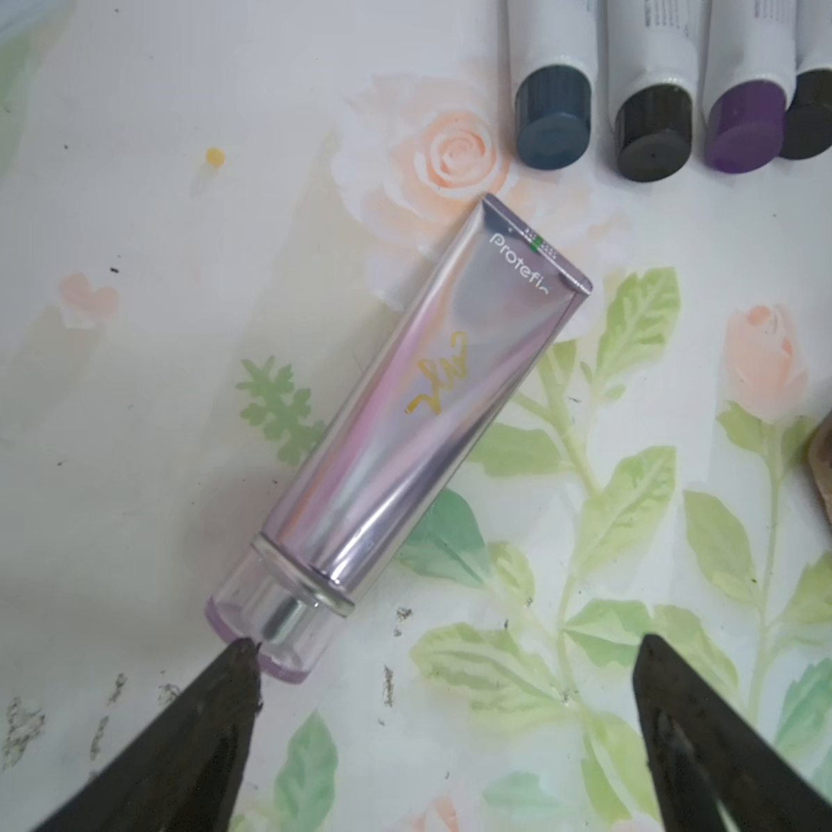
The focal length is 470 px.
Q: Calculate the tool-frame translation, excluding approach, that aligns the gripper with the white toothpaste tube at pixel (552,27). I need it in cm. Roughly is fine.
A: 3 centimetres to the right and 12 centimetres up
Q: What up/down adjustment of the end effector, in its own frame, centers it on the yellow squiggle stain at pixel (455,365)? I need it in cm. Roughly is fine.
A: 3 centimetres up
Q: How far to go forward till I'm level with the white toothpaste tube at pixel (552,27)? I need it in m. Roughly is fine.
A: ~0.14 metres
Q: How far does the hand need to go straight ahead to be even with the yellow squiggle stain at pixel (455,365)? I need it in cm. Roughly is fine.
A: ~8 centimetres
